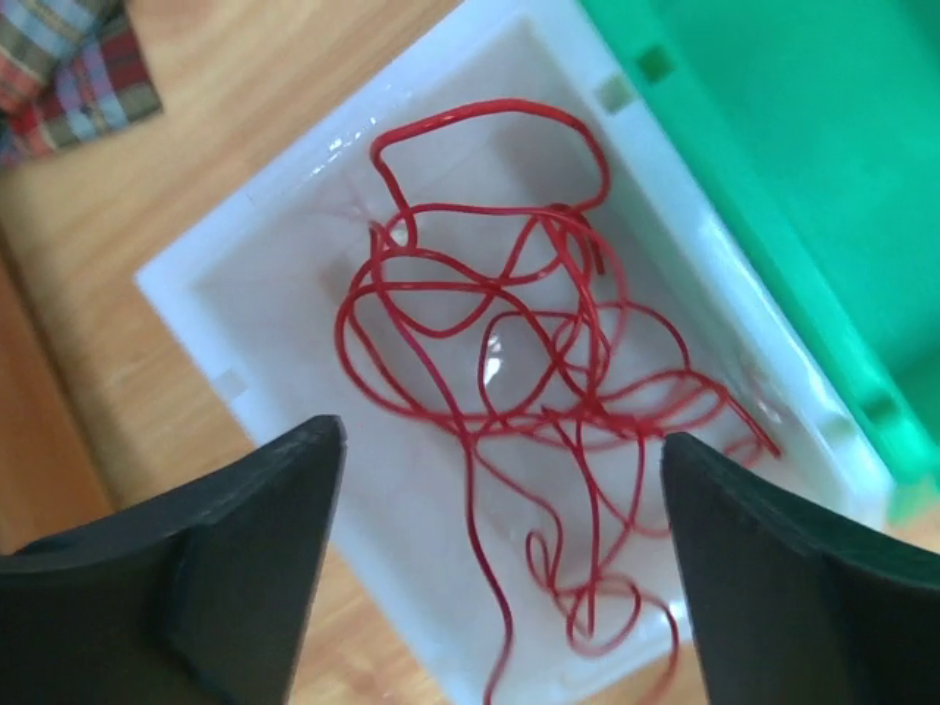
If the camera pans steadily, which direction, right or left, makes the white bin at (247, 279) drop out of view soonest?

right

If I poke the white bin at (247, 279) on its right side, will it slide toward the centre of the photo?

no

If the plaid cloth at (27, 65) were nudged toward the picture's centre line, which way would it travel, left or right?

right

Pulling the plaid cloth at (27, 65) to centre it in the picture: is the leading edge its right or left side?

right

